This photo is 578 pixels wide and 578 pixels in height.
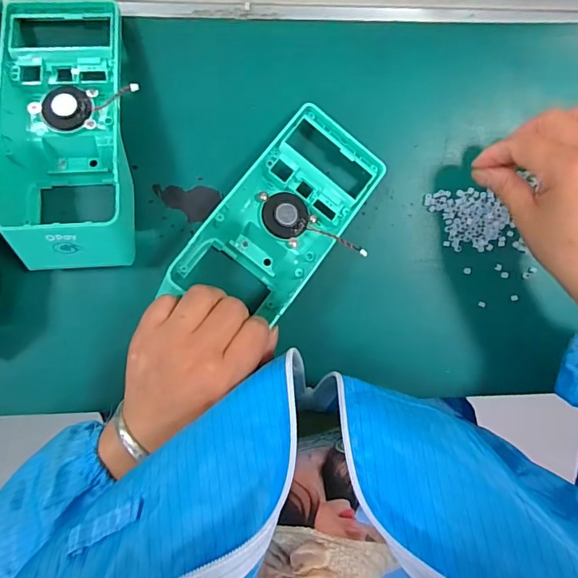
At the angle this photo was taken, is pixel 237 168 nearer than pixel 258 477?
No

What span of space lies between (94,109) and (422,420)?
11.82 inches

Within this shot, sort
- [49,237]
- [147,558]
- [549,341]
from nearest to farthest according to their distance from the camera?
[147,558], [49,237], [549,341]

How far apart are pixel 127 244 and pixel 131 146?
0.083 metres

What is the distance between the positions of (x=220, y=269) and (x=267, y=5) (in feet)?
0.672

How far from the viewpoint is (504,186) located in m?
0.322

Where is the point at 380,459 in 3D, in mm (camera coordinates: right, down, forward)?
(49, 92, 240)

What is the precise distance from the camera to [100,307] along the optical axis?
35.2 centimetres

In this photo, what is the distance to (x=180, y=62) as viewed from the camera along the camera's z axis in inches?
13.40

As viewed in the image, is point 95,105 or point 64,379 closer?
point 95,105

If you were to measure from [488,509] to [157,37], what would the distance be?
0.374m

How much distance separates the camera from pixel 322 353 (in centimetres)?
34.4

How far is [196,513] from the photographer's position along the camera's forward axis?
0.731ft

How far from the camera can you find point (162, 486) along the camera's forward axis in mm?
229

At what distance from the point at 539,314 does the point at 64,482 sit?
0.373m

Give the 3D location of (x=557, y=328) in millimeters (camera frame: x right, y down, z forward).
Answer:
(219, 32, 366)

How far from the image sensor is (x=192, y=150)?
1.125 ft

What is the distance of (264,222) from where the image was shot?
12.99 inches

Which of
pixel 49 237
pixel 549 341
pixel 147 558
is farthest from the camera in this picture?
pixel 549 341

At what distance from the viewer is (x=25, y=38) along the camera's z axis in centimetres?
32.9

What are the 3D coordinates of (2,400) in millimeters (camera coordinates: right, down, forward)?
(-222, 86, 345)

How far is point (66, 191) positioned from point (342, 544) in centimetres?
30.3

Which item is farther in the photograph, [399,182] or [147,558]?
[399,182]
